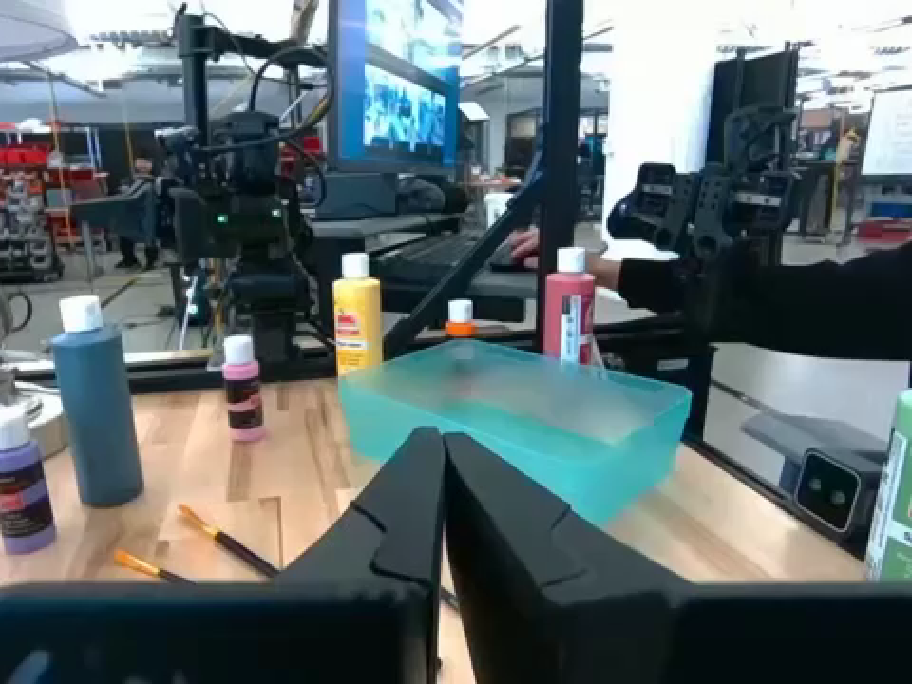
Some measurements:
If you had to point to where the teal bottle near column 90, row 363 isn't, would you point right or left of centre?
right
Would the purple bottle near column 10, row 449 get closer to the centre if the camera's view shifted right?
no
